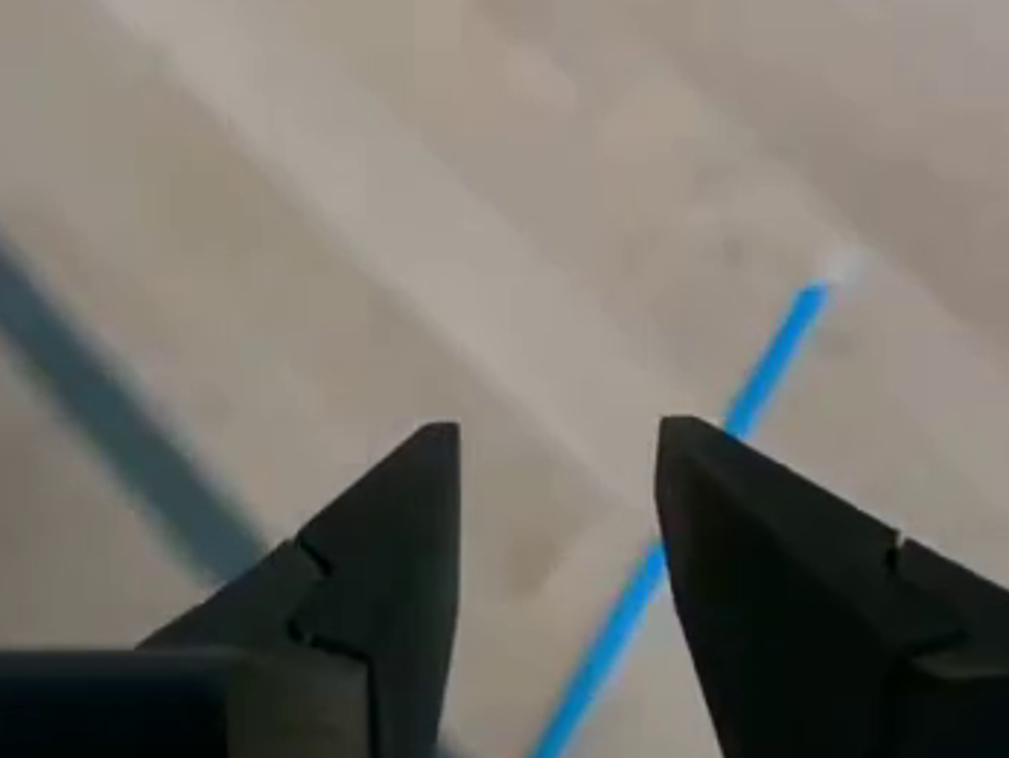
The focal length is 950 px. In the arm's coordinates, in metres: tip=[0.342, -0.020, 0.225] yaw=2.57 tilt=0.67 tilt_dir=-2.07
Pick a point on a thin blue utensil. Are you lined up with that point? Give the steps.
Thin blue utensil: at (613, 639)
Going straight down, the gripper lands at: (534, 548)
Error right in the image: about 0.027 m
Error up in the image: about -0.030 m
Image right, in the arm's axes = (cos(yaw), sin(yaw)) = (cos(2.57), sin(2.57)) = (-0.841, 0.541)
Image up, in the arm's axes = (-sin(yaw), cos(yaw)) = (-0.541, -0.841)
Move = error right * image right + error up * image up = 0.027 * (-0.841, 0.541) + (-0.030) * (-0.541, -0.841) = (-0.006, 0.040) m
Target = tip + move = (0.342, -0.020) + (-0.006, 0.040) = (0.336, 0.020) m
Distance to move = sqrt((-0.006)^2 + 0.040^2) = 0.040 m
Lined up (within 0.02 m)? 0.040 >= 0.02, so no
